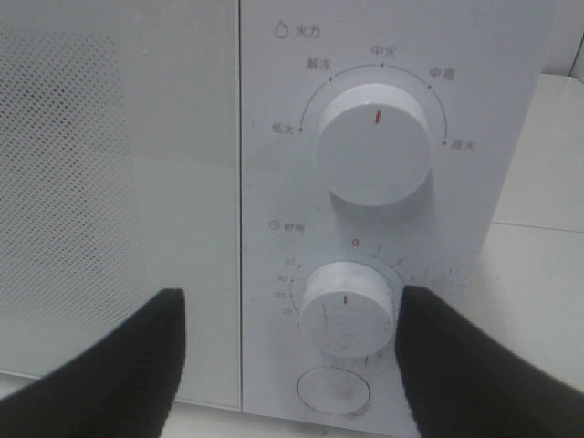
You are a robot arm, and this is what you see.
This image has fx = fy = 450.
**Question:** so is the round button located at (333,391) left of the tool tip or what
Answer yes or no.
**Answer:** no

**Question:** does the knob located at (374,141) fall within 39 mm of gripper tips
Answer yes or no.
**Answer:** no

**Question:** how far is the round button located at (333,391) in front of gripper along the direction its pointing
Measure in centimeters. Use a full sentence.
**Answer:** To be level with the round button located at (333,391), the gripper must still advance 7.9 cm.

